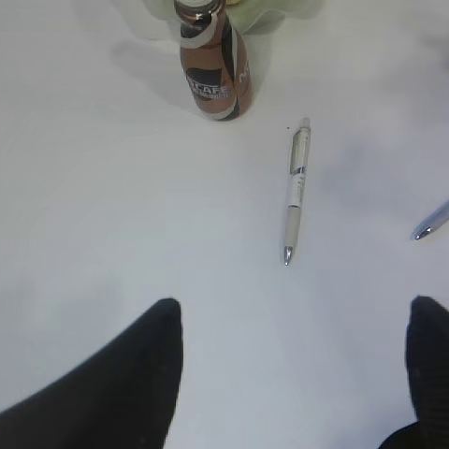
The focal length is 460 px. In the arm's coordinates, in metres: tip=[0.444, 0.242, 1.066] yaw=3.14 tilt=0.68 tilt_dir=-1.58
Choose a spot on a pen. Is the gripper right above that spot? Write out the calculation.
Pen: at (296, 184)
Spot straight below the gripper: (285, 349)
Offset right in the image: about 0.009 m
Offset up in the image: about 0.147 m
Image right, in the arm's axes = (cos(yaw), sin(yaw)) = (cos(3.14), sin(3.14)) = (-1.000, 0.002)
Image up, in the arm's axes = (-sin(yaw), cos(yaw)) = (-0.002, -1.000)
Move = offset right * image right + offset up * image up = 0.009 * (-1.000, 0.002) + 0.147 * (-0.002, -1.000) = (-0.009, -0.147) m
New position = tip + move = (0.444, 0.242) + (-0.009, -0.147) = (0.435, 0.095) m
Distance to move = sqrt((-0.009)^2 + (-0.147)^2) = 0.147 m
Lined up (within 0.02 m)? 0.147 >= 0.02, so no
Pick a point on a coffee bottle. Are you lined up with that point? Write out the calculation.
Coffee bottle: at (213, 65)
Spot straight below the gripper: (285, 349)
Offset right in the image: about -0.062 m
Offset up in the image: about 0.219 m
Image right, in the arm's axes = (cos(yaw), sin(yaw)) = (cos(3.14), sin(3.14)) = (-1.000, 0.002)
Image up, in the arm's axes = (-sin(yaw), cos(yaw)) = (-0.002, -1.000)
Move = offset right * image right + offset up * image up = -0.062 * (-1.000, 0.002) + 0.219 * (-0.002, -1.000) = (0.062, -0.219) m
New position = tip + move = (0.444, 0.242) + (0.062, -0.219) = (0.506, 0.023) m
Distance to move = sqrt(0.062^2 + (-0.219)^2) = 0.228 m
Lined up (within 0.02 m)? 0.228 >= 0.02, so no
